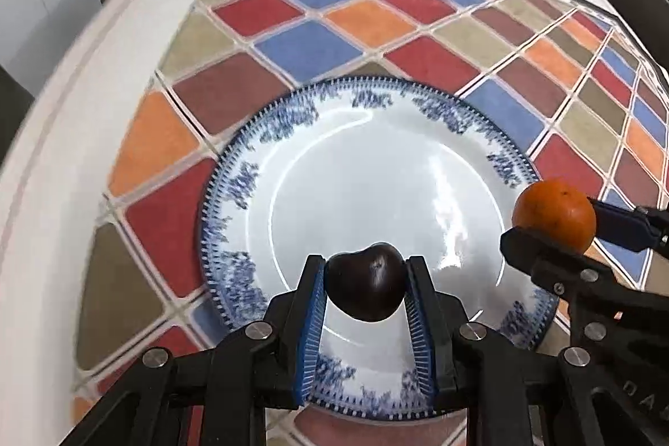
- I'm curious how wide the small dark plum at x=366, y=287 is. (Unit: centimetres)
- Approx. 3cm.
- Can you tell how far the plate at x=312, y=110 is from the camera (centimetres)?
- Approx. 22cm.
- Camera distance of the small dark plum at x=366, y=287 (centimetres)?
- Approx. 10cm.
